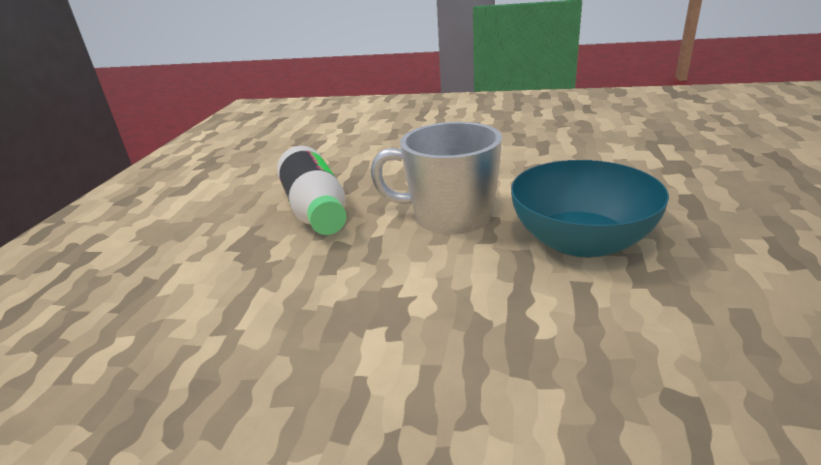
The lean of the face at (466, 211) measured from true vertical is 8 degrees.
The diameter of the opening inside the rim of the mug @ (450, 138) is 0.074 metres.
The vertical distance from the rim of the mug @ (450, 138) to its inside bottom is 0.068 metres.
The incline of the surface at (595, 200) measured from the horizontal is 48 degrees.
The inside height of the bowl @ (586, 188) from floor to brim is 0.038 metres.
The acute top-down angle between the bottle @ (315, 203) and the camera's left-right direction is 68 degrees.
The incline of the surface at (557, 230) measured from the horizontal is 79 degrees.
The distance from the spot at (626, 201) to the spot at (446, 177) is 0.151 metres.
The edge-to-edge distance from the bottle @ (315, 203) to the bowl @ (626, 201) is 0.134 metres.
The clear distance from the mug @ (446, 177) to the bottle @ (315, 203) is 0.027 metres.
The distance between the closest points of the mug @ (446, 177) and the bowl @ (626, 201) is 0.015 metres.
